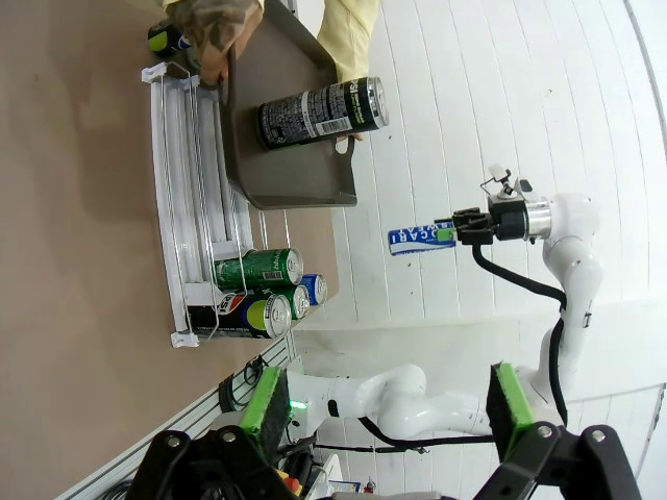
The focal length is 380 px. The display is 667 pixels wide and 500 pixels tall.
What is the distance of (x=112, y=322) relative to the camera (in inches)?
14.64

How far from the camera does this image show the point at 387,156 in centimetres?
120.5

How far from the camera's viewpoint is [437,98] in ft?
3.683

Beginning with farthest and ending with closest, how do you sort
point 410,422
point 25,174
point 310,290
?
point 410,422 → point 310,290 → point 25,174

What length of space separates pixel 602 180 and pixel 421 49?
0.752 m

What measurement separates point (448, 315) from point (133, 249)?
3.595 ft

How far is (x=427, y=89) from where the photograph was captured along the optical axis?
3.686 feet

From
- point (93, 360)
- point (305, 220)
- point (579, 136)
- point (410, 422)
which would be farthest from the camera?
point (579, 136)

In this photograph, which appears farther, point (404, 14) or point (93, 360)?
point (404, 14)

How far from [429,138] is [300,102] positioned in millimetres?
854

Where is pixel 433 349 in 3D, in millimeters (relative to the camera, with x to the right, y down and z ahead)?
(362, 341, 1306)

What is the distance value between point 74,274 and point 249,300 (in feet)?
0.685

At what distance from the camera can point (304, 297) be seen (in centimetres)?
53.5

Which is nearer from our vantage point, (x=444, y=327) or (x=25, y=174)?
(x=25, y=174)

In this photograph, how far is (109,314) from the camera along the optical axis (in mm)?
371

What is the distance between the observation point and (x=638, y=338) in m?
1.101

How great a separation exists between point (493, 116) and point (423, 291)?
25.03 inches

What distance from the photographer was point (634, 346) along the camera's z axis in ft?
3.642

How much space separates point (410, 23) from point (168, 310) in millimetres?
1153

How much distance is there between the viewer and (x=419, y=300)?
128.5 centimetres

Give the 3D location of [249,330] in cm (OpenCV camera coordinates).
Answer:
(-10.0, 9.1, 43.9)

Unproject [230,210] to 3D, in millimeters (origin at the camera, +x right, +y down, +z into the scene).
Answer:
(-168, -72, 604)

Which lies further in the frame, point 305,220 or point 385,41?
point 385,41
